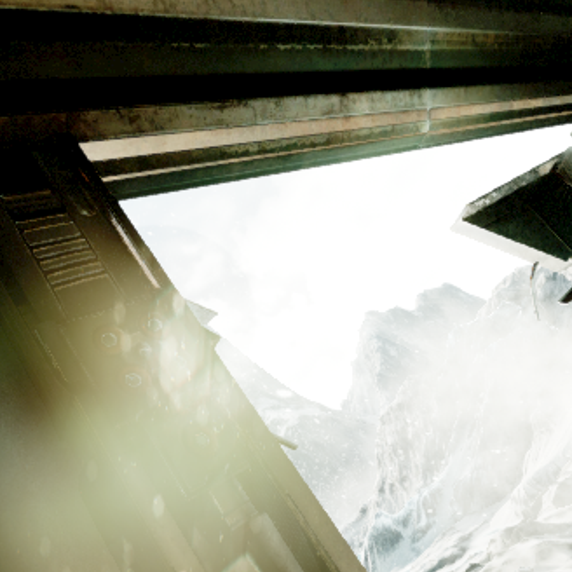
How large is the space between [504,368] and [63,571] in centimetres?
1833

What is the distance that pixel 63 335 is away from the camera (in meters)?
0.94

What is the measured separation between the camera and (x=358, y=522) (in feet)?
85.5

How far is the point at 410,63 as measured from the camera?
7.81ft

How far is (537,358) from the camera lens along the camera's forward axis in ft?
56.9

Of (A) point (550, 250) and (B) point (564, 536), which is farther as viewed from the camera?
(B) point (564, 536)

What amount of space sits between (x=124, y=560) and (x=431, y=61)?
2.29 m

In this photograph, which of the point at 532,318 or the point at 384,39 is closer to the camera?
the point at 384,39

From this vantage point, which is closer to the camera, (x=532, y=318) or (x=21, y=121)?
(x=21, y=121)

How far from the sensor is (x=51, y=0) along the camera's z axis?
139 cm

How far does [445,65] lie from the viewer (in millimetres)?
2551

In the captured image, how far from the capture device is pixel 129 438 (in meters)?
0.90

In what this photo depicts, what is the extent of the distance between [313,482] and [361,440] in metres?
6.46

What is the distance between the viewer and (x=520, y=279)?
23336 millimetres

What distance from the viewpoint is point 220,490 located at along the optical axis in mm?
913

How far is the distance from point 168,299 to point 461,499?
17007 millimetres

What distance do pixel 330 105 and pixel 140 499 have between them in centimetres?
163

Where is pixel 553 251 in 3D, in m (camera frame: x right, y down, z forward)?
(1.77, -0.19, 3.88)

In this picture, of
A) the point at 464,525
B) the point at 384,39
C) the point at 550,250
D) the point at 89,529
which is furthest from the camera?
the point at 464,525

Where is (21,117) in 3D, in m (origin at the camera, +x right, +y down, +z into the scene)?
(-0.63, -0.39, 1.36)

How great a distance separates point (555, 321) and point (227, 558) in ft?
66.6

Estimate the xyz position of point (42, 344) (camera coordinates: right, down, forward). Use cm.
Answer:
(-43, 11, 95)

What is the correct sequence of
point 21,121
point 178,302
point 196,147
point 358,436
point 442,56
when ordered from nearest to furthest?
point 178,302, point 21,121, point 196,147, point 442,56, point 358,436
